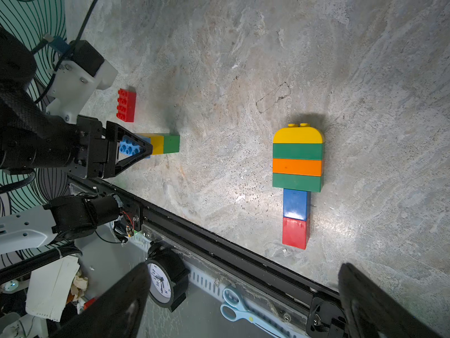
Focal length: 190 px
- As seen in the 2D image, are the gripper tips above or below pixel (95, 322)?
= above
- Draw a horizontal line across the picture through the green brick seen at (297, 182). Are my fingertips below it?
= yes
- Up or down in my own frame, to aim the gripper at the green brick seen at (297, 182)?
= down
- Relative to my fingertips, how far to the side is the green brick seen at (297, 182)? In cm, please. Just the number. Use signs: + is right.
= 7.2
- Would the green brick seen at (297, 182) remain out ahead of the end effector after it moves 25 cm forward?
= no
